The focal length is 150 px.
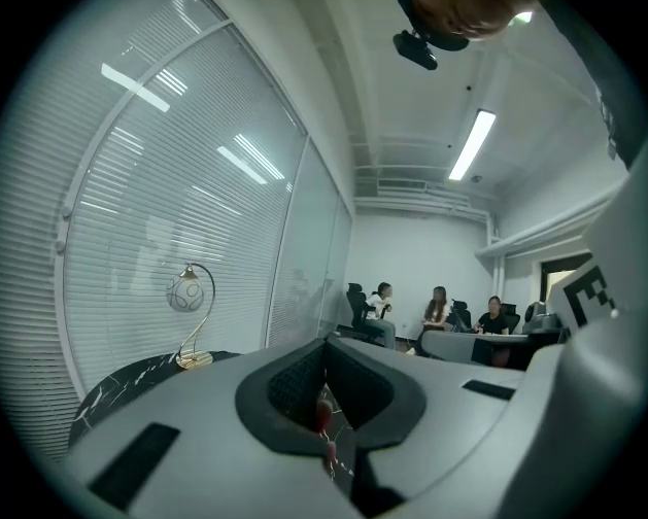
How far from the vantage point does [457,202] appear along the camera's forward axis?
7.470 ft

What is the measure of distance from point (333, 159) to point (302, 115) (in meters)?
0.801

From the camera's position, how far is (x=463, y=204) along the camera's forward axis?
2251 mm

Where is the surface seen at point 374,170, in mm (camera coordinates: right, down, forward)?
(982, -1745, 2710)

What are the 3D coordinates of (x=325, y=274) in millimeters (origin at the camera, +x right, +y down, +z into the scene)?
(13, 194, 2005)

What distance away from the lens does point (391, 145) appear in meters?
2.148

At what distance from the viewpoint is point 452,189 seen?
91.67 inches

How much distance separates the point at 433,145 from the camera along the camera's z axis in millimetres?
1858

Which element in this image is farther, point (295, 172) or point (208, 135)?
point (295, 172)

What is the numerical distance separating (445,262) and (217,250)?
11.312ft

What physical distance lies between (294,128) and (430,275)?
3094mm

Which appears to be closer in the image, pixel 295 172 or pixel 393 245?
pixel 295 172

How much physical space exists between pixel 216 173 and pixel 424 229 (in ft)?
11.012

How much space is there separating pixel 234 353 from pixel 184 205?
2.253ft

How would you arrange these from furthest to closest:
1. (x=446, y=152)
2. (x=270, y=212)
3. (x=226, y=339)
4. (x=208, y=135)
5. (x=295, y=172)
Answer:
1. (x=446, y=152)
2. (x=295, y=172)
3. (x=270, y=212)
4. (x=226, y=339)
5. (x=208, y=135)

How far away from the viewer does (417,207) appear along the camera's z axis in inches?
102.34

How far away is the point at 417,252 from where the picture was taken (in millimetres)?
2751

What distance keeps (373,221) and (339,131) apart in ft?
5.995

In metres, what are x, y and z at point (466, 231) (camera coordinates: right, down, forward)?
(2.935, -0.586, 2.518)

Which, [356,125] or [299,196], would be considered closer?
[299,196]

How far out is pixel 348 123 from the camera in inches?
80.04

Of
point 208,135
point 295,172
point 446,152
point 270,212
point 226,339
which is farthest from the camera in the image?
point 446,152

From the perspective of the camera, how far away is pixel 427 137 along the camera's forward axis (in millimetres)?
1768
